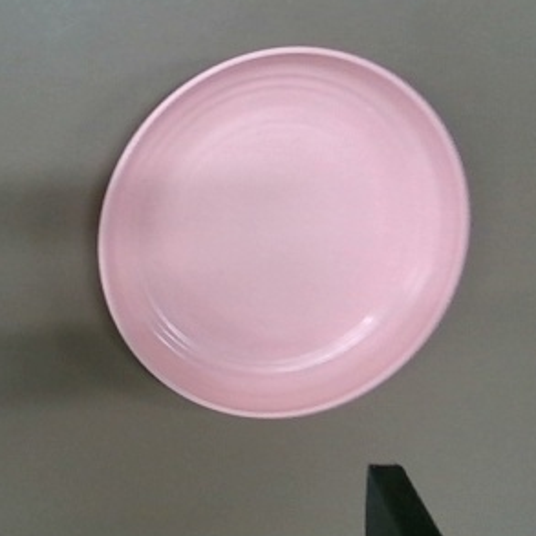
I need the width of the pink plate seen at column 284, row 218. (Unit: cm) 19.9 cm
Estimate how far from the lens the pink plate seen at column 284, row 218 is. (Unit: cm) 38.3 cm
